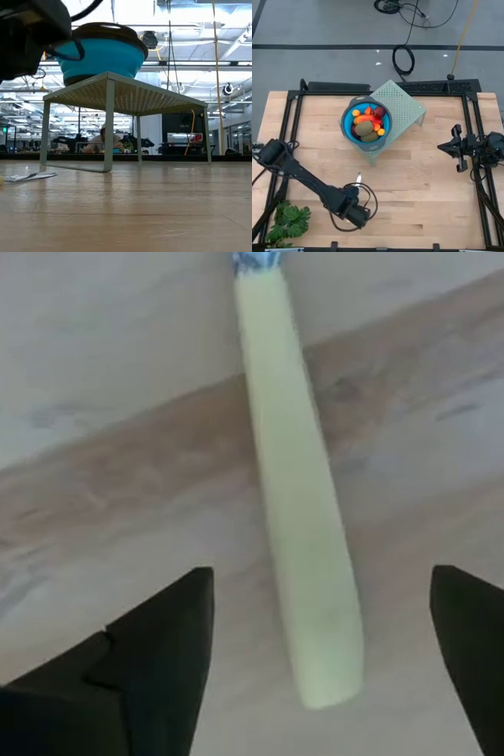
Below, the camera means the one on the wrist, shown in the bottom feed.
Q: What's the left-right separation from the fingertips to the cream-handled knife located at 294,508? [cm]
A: 0.6 centimetres to the left
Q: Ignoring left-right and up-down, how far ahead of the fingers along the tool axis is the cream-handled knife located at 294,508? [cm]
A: around 0.8 centimetres
